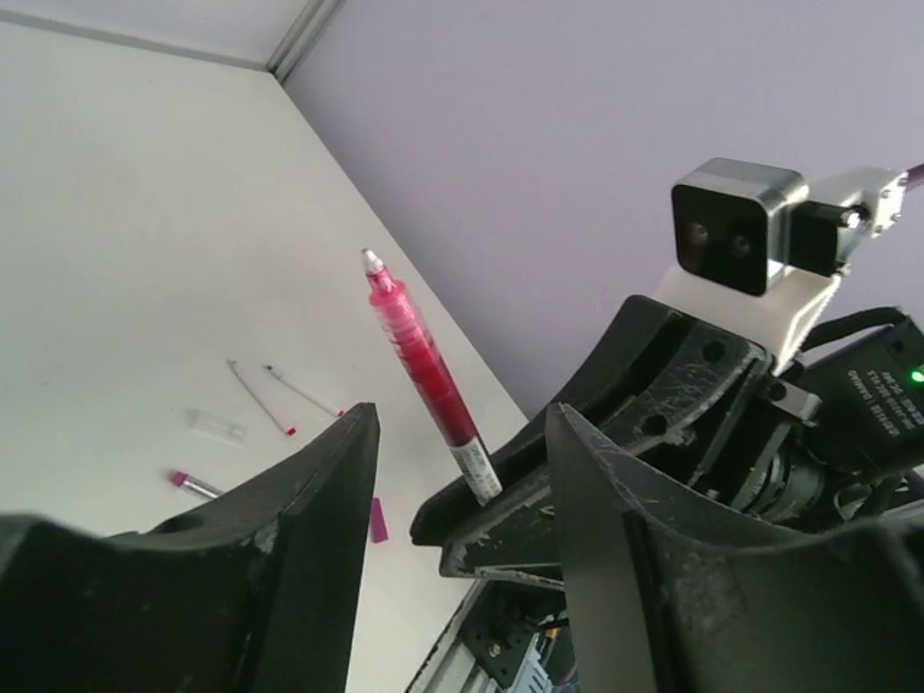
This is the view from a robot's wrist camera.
[request] With one ping from a sonar on the camera, would it pick up the echo off the red pen near (399, 316) after the one off the white pen near (251, 386)?
[reply] no
[request] If this photo were rotated 90 degrees clockwise, would the red pen near (399, 316) be above or below the white pen near (251, 386)?
[reply] below
[request] If you stood in front of the camera looking at it, would the white pen near (251, 386) be on your right?
[reply] yes
[request] Suppose a depth sensor's output is colored so far things are bright and near things are dark. Which of the white pen near (251, 386) or the red pen near (399, 316) shows up darker?
[reply] the red pen
